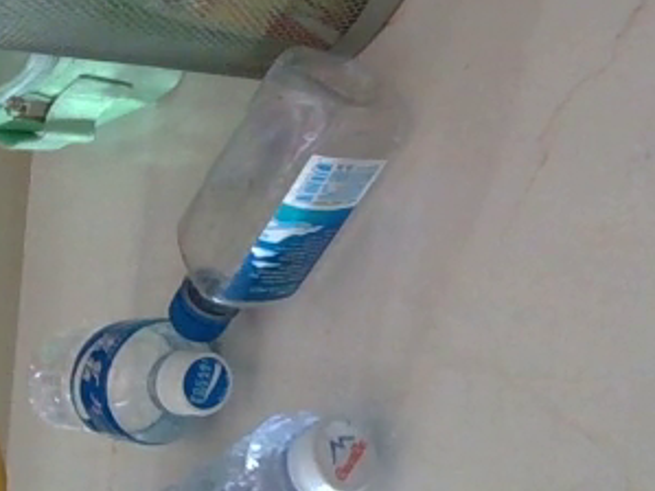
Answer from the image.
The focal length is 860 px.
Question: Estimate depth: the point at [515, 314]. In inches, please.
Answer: Around 12.4 in

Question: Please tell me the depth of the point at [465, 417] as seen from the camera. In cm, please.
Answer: Around 33.3 cm

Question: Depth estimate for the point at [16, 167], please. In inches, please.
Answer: Around 31.2 in

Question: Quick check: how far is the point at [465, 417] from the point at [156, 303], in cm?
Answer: Around 26.7 cm

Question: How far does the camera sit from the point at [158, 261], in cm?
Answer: Around 54.8 cm

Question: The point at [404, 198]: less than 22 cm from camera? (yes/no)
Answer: No

